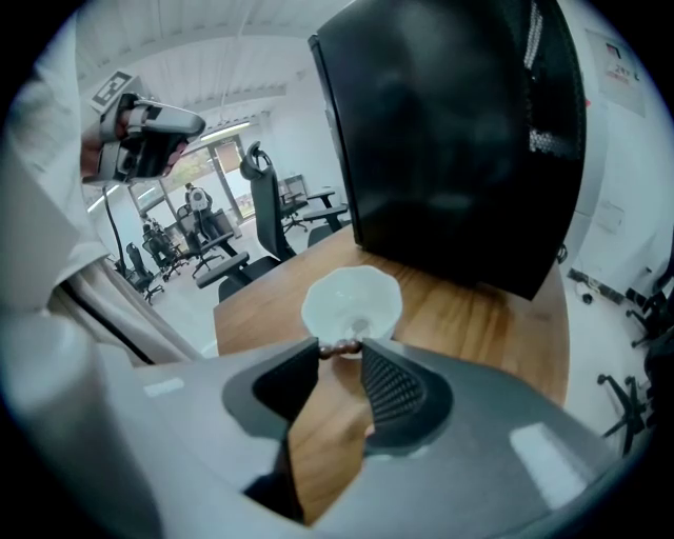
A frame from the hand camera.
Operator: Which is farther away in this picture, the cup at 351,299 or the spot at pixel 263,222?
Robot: The spot at pixel 263,222
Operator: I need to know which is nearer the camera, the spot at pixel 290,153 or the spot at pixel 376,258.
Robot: The spot at pixel 376,258
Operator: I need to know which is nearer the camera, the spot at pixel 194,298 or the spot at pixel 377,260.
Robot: The spot at pixel 377,260
